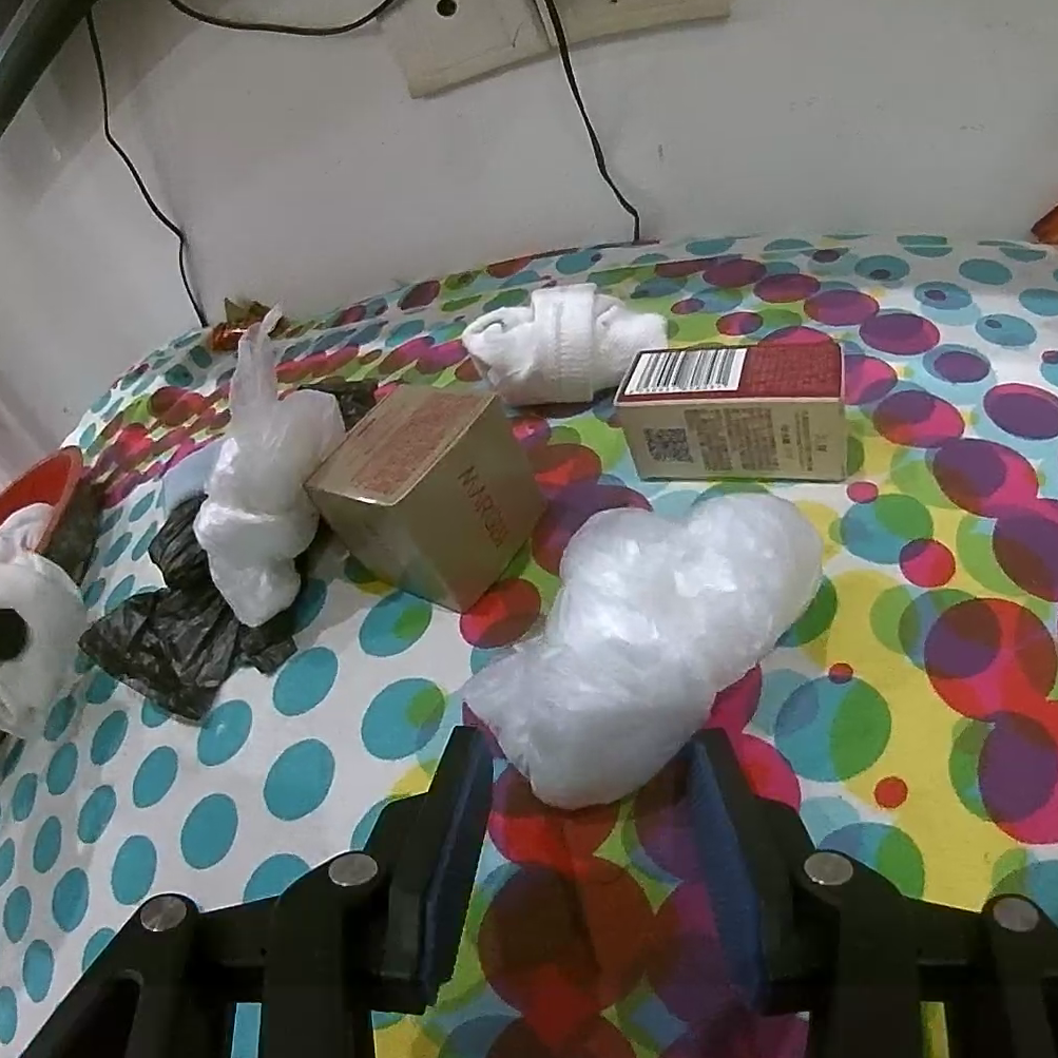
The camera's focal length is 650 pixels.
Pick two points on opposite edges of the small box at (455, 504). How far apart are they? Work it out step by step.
Actual span ~ 5.9 cm
Edges: (364, 418), (512, 558)
Span in the image = sqrt((512 - 364)**2 + (558 - 418)**2) = 204 px
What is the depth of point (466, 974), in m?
0.11
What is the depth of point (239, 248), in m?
0.38
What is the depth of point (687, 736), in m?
0.12
